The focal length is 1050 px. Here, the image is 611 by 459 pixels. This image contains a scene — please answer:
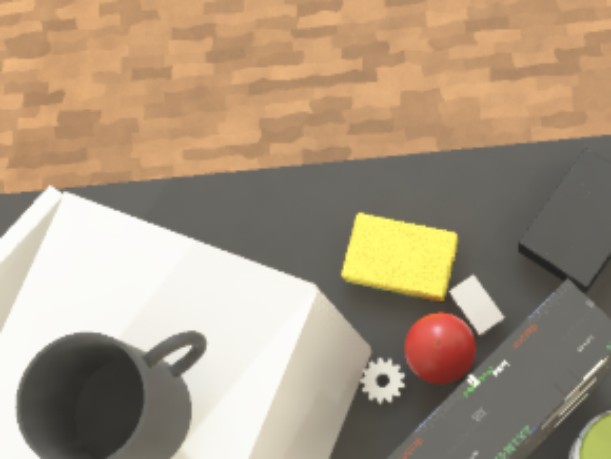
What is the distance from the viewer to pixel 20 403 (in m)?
0.684

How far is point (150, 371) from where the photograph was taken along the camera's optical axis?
68.6cm

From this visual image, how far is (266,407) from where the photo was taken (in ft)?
2.435

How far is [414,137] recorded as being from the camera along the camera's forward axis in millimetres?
2001

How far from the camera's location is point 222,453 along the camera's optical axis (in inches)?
29.12

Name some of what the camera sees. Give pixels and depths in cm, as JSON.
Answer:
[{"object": "mug", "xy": [104, 403], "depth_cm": 76.3}, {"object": "block", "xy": [477, 306], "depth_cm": 100.2}, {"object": "sponge", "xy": [401, 257], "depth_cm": 101.7}]

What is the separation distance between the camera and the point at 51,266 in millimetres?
804

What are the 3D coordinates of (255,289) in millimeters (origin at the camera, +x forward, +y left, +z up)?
(767, 36, -44)

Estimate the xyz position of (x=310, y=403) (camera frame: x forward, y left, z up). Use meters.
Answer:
(0.857, -0.004, -0.143)

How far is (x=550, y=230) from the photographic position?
98.4 cm

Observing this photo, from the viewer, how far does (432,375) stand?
960mm
